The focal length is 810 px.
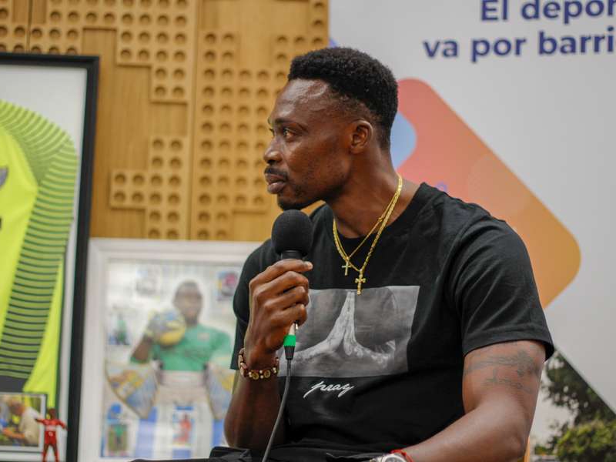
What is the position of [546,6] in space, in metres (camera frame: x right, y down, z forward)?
(1.05, -0.99, 3.58)

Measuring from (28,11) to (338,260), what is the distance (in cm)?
259

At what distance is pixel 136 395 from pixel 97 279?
525 millimetres

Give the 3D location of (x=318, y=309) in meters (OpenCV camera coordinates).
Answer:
(0.02, 0.17, 1.78)

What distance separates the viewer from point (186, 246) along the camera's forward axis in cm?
357

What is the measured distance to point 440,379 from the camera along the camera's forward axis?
1.63m

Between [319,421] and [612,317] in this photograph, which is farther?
[612,317]

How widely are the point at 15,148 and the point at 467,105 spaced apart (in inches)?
79.2

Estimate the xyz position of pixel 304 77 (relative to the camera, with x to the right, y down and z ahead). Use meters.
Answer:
(-0.01, -0.35, 1.86)

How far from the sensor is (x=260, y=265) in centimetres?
193

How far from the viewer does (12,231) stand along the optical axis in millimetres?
3565

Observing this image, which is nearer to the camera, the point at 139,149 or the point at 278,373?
the point at 278,373

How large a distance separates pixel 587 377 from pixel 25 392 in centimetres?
237

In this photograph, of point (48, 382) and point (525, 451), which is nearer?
point (525, 451)

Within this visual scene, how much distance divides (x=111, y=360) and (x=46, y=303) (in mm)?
375

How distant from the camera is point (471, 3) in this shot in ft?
11.9

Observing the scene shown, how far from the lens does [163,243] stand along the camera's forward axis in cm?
357

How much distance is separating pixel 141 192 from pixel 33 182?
0.47 m

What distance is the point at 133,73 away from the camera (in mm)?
3716

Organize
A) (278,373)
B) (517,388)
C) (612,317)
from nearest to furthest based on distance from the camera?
(517,388)
(278,373)
(612,317)

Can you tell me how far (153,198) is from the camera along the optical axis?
3.65 m

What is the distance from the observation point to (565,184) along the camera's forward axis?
138 inches

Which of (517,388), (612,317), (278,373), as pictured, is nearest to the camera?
(517,388)
